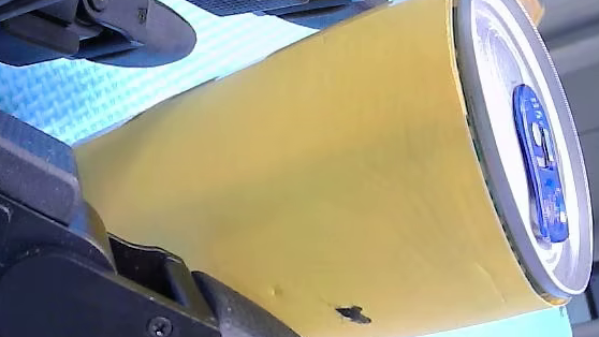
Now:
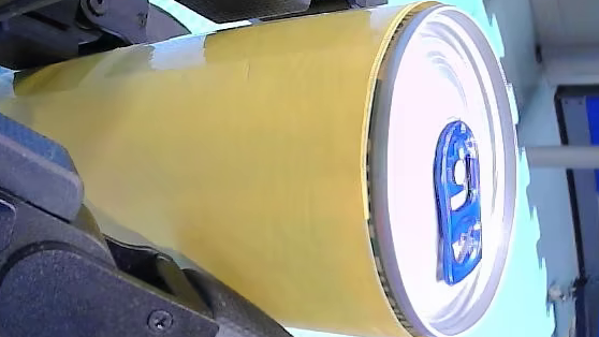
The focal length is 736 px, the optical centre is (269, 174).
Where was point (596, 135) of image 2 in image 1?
out of view
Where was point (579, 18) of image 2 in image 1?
out of view
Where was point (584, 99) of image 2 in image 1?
out of view
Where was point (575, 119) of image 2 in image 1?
out of view
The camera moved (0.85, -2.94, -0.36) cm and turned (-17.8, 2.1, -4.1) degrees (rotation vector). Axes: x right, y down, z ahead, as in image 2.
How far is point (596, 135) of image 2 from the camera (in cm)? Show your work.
Match in image 1: out of view, so can't triangulate
Depth ≈ 258.9 cm
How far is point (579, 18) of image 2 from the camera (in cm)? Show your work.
Match in image 1: out of view, so can't triangulate
Depth ≈ 233.2 cm
